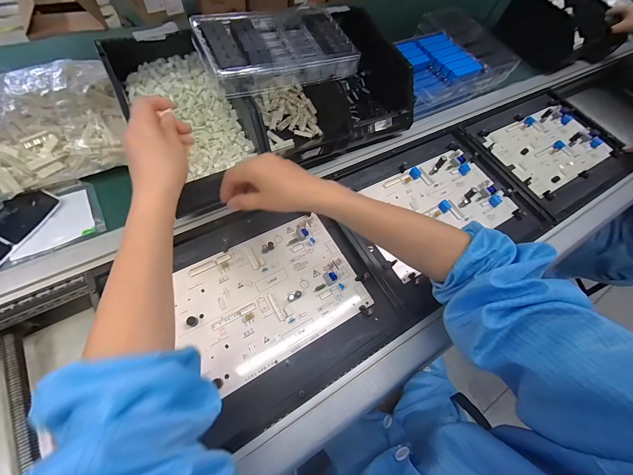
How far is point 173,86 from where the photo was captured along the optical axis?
39.9 centimetres

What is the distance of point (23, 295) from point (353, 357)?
42.9 centimetres

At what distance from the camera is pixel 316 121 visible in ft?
1.713

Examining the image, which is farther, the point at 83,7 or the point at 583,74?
the point at 83,7

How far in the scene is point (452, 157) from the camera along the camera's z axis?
21.21 inches

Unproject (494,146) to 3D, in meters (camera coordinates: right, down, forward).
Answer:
(0.369, -0.188, 0.558)

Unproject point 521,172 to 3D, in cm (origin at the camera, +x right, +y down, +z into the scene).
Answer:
(41.3, -13.2, 54.3)

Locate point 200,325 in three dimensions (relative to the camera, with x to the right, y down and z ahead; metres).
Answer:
(-0.150, 0.114, 0.349)

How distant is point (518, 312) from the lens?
244mm

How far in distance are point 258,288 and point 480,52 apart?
0.817 meters

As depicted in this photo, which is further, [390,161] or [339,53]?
[390,161]

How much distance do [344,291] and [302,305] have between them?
0.064m

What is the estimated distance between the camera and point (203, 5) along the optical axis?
157.1 centimetres

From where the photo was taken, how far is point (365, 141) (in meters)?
0.494

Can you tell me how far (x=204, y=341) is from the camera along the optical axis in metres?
0.341

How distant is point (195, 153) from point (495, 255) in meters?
0.424

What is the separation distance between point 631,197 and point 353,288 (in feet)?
2.346

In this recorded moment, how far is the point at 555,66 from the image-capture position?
70.8 centimetres

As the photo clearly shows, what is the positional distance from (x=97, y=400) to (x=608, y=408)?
327 mm

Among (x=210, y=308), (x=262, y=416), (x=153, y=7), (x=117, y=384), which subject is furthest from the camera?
(x=153, y=7)

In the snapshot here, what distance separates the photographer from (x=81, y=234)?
1.227 feet

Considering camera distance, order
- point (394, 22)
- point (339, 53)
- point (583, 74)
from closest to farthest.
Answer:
point (339, 53) < point (583, 74) < point (394, 22)

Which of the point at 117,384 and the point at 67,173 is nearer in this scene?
the point at 117,384
